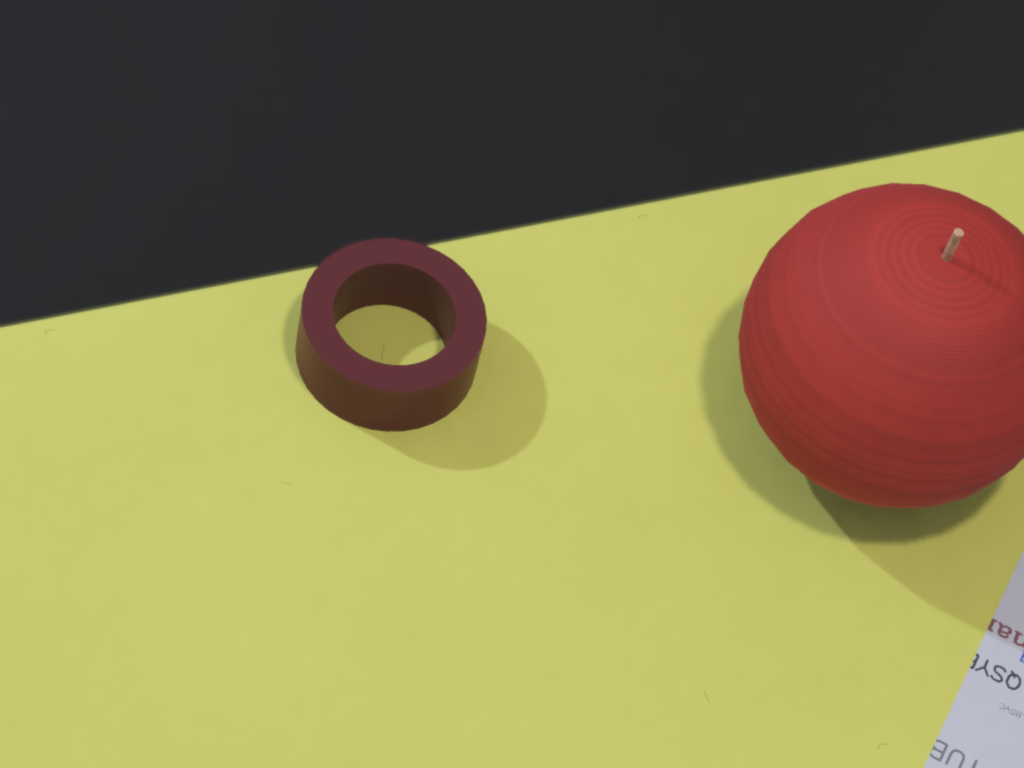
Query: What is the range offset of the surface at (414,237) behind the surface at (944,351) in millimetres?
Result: 1147 mm
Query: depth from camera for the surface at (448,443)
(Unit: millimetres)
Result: 657 mm
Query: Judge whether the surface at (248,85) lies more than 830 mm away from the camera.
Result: Yes
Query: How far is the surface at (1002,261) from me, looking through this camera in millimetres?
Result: 621 mm
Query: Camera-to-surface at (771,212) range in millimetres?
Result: 716 mm
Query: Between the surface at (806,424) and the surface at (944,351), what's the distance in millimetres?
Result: 39 mm
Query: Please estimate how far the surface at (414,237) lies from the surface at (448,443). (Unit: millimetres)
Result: 1106 mm
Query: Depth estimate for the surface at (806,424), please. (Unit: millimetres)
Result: 624 mm
